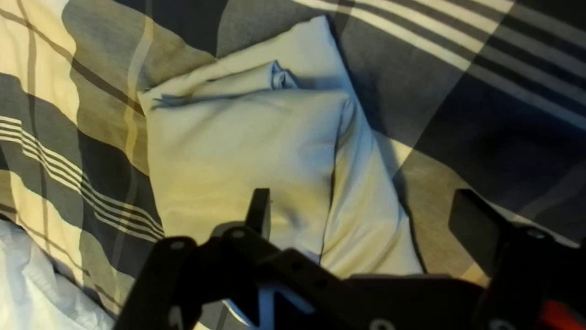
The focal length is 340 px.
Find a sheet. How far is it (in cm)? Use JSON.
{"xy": [242, 155], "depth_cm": 21.0}
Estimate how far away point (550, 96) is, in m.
0.17
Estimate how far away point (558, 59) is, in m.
0.16
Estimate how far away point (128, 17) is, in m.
0.28
